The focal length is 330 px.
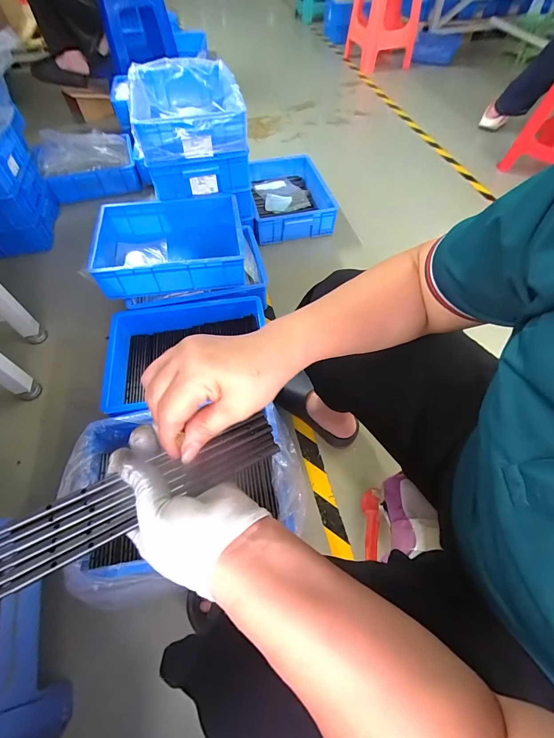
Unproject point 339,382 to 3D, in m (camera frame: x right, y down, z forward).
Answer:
(0.092, 0.019, 0.479)

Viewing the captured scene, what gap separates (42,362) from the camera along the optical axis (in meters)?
0.91

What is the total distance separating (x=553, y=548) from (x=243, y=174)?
1.13 m

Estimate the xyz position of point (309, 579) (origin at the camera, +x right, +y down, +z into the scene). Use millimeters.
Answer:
(21, 138, 214)

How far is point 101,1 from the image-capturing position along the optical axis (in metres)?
1.73

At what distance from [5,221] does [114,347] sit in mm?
702

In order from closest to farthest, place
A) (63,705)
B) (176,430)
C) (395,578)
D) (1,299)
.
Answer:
(176,430) < (395,578) < (63,705) < (1,299)

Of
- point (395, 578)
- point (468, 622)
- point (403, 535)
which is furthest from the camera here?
point (403, 535)

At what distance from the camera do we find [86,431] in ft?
2.30

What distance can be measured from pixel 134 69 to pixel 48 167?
581 mm

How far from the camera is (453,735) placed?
178 mm

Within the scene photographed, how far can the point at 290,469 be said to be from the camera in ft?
2.15

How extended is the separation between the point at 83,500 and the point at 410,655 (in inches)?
9.74

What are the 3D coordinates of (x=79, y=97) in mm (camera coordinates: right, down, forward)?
(-1157, -1588, 1901)

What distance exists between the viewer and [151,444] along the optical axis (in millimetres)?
276

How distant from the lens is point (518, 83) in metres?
1.40

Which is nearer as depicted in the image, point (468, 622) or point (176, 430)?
point (176, 430)

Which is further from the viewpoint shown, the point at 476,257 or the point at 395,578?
the point at 395,578

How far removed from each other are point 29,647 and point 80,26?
2.54m

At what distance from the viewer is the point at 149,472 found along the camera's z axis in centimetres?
25.2

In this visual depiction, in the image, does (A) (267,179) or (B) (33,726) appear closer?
(B) (33,726)

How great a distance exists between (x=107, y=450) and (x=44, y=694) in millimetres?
388

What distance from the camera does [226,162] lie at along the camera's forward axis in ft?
3.23
